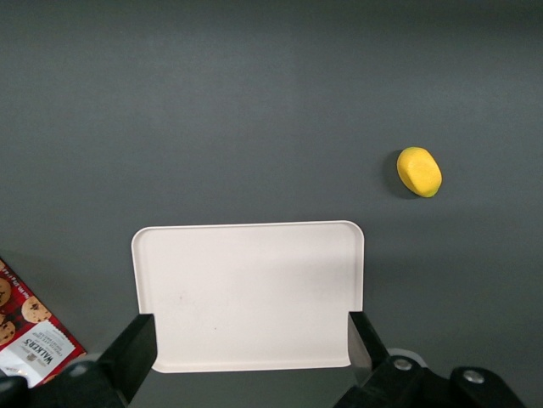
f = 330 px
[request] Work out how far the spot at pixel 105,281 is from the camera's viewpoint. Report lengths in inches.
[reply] It's roughly 22 inches from the lens.
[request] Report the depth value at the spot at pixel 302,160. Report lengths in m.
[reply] 0.52 metres or so.
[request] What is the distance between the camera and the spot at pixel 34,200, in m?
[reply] That's 0.53 metres.
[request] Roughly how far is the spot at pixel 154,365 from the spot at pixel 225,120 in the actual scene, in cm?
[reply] That's roughly 44 centimetres.
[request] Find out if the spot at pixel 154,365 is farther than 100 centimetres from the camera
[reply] no
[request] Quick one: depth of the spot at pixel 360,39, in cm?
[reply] Maybe 49 centimetres.
